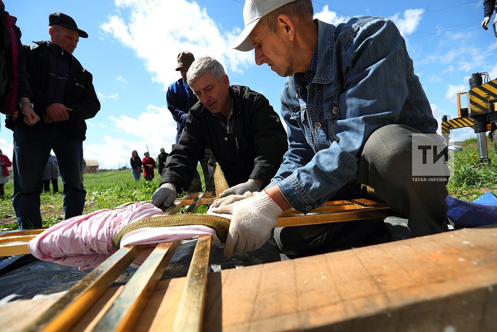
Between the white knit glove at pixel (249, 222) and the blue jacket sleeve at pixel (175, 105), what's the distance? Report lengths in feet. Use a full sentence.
In the real scene, the white knit glove at pixel (249, 222) and the blue jacket sleeve at pixel (175, 105) are separated by 6.5 feet, point to point.
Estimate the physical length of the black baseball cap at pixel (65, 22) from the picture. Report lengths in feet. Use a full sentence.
The longest side of the black baseball cap at pixel (65, 22) is approximately 0.9 feet.
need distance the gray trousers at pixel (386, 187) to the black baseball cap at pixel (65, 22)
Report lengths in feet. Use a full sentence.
The distance separating the gray trousers at pixel (386, 187) and the black baseball cap at pixel (65, 22) is roughly 6.9 feet.
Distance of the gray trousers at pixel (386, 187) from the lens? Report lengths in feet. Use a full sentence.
From where the picture was taken, the gray trousers at pixel (386, 187) is about 3.5 feet away.
